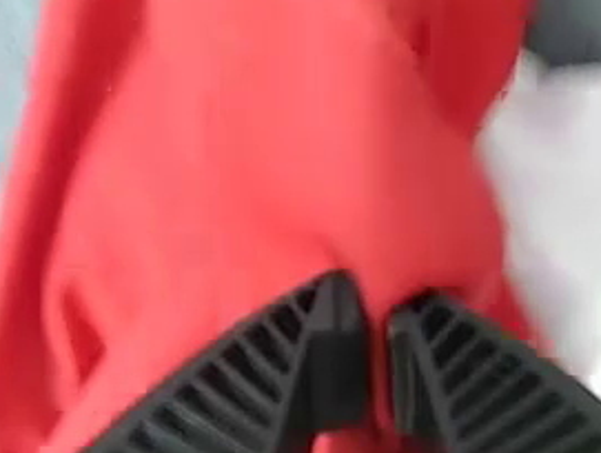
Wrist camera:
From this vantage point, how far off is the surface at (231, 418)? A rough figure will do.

0.11 m

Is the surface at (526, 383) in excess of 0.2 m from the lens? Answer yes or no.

no

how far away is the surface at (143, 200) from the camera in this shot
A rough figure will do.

0.22 m

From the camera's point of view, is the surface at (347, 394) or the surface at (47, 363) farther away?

the surface at (47, 363)

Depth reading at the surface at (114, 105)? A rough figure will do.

0.22 m

